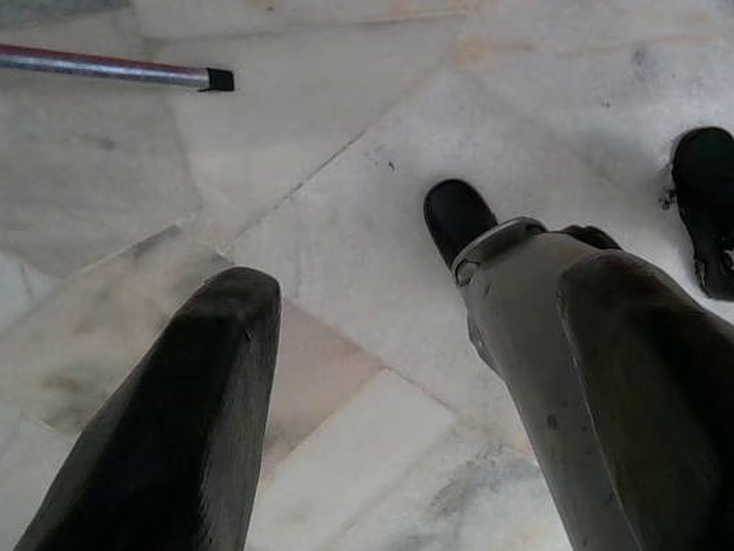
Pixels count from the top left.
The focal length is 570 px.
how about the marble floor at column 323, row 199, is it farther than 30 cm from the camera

yes

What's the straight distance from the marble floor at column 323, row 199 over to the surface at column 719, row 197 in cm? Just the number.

41.7

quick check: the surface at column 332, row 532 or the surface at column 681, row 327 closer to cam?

surface at column 681, row 327

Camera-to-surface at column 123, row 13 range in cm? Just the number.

59.0

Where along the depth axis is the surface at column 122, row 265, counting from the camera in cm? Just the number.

64.6

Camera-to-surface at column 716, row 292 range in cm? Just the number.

59.6

